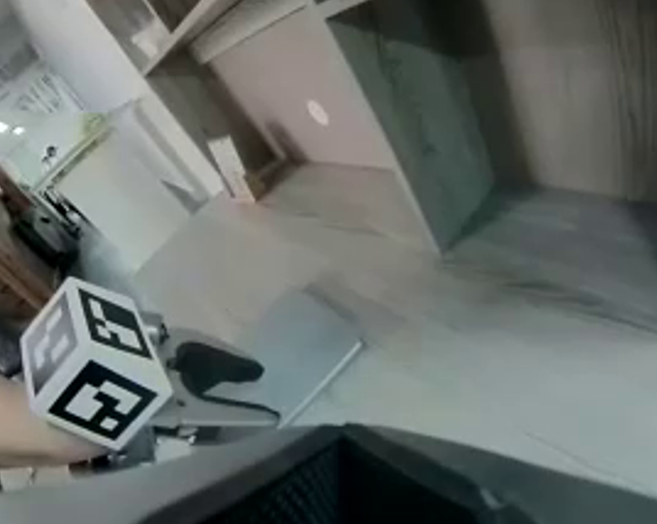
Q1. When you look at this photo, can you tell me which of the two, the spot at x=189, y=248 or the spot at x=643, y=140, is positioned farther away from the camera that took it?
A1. the spot at x=189, y=248

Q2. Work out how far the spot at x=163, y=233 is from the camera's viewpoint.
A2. 1331 mm

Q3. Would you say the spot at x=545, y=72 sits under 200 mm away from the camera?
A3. no

